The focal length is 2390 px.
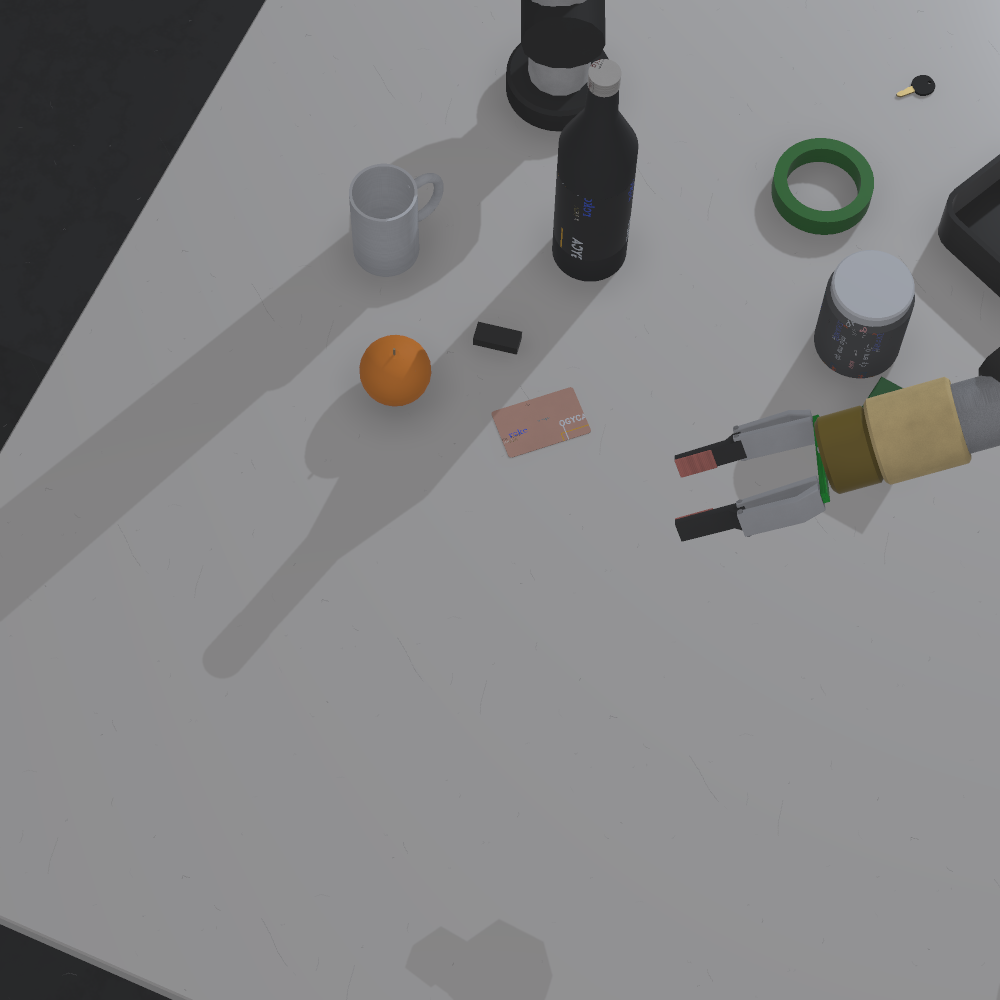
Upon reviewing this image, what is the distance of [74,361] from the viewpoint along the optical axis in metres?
2.368

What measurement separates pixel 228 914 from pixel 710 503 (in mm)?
604

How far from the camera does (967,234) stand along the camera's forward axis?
94.13 inches

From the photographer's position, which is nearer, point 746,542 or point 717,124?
point 746,542

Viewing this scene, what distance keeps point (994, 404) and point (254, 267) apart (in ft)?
2.687

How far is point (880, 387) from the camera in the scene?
2308 mm

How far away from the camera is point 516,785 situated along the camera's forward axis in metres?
2.181

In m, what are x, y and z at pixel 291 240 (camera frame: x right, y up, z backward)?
(-0.212, 0.264, -2.433)

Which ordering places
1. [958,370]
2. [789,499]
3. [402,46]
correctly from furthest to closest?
[402,46], [958,370], [789,499]

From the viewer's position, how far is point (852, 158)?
2458mm

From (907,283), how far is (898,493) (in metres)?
0.203

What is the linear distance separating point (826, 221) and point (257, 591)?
0.690m

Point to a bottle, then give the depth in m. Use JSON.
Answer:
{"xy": [595, 182], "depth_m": 2.255}

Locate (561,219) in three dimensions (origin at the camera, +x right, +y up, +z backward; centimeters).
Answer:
(6.0, 27.5, -234.4)

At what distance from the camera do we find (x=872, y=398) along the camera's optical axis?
6.529 feet

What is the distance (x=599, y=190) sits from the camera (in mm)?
2267

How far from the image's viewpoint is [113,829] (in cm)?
215.7
